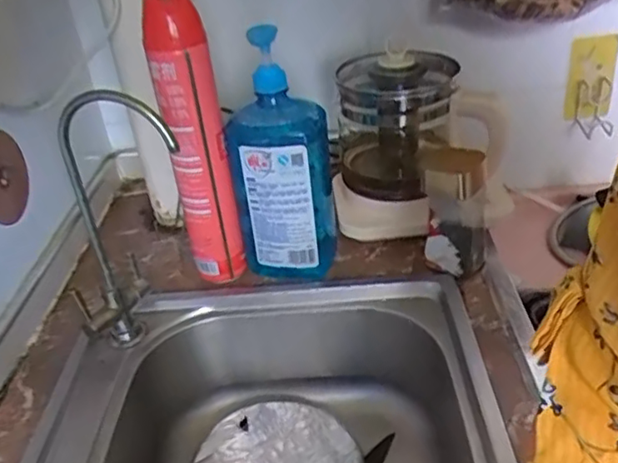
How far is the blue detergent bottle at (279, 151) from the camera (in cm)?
68.0
